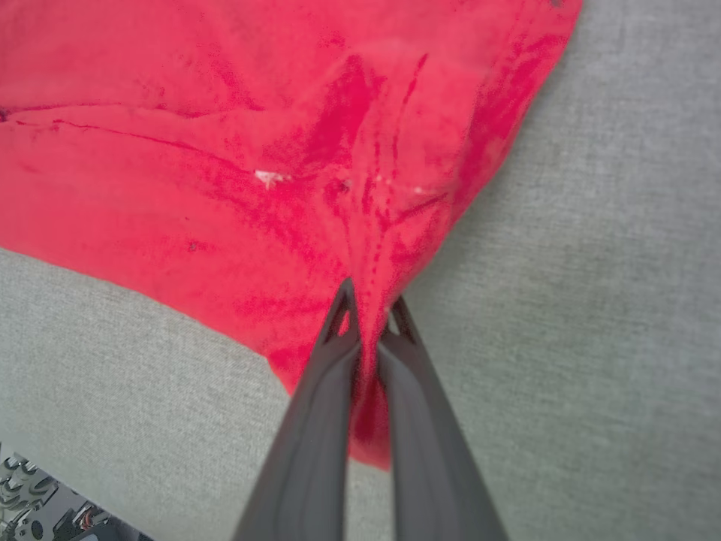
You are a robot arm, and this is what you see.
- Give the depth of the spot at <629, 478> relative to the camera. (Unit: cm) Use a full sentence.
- In this image, the depth of the spot at <629, 478> is roughly 11.1 cm.
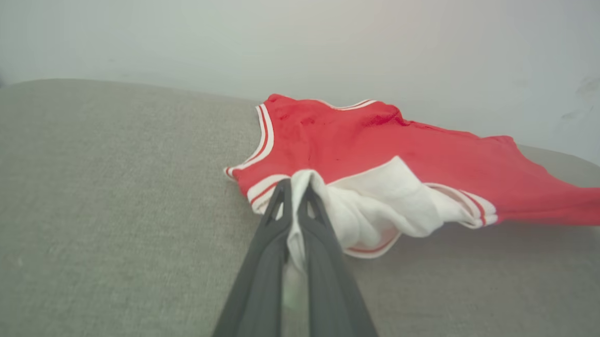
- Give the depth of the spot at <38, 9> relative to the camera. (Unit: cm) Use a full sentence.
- In this image, the depth of the spot at <38, 9> is roughly 45.0 cm.
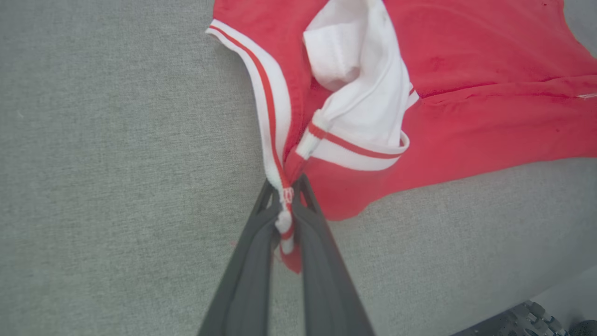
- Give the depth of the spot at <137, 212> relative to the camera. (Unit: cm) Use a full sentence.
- In this image, the depth of the spot at <137, 212> is roughly 15.5 cm.
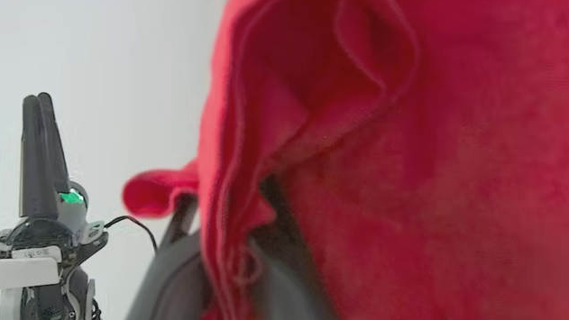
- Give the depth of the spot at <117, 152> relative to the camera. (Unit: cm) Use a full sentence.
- In this image, the depth of the spot at <117, 152> is roughly 73.0 cm.
